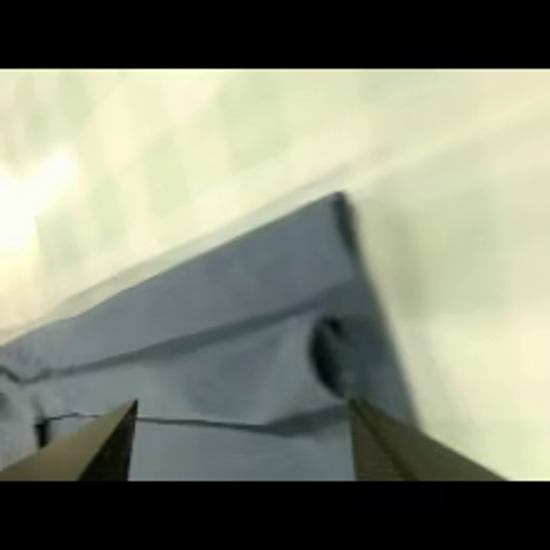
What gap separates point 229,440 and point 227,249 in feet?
0.386

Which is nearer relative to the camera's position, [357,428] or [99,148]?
[357,428]

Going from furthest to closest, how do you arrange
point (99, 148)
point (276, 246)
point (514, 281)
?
point (99, 148) > point (276, 246) > point (514, 281)

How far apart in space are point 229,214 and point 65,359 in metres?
0.270

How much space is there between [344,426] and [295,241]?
84mm

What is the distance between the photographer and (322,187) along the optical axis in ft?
0.744

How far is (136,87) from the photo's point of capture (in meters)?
0.312

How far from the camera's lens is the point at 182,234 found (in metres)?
0.311

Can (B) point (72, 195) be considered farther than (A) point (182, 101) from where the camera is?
Yes

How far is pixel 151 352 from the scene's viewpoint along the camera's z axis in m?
0.360

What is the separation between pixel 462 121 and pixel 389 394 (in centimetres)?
10.6

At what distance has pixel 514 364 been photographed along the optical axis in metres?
0.183

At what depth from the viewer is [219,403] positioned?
317 mm

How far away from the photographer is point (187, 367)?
1.097 ft

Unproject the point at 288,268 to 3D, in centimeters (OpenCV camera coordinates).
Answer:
(2.2, -1.6, 24.6)

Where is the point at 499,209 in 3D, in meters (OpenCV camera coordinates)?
(0.081, -0.030, 0.174)

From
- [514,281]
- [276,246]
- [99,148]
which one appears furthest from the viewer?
[99,148]

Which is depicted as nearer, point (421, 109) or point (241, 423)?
point (421, 109)

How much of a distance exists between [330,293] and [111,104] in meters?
0.193

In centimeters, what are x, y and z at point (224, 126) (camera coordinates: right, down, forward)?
(-0.7, -8.4, 26.3)

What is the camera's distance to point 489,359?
19.0cm

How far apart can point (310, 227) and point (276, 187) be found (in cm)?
2.9

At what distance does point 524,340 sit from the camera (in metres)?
0.179
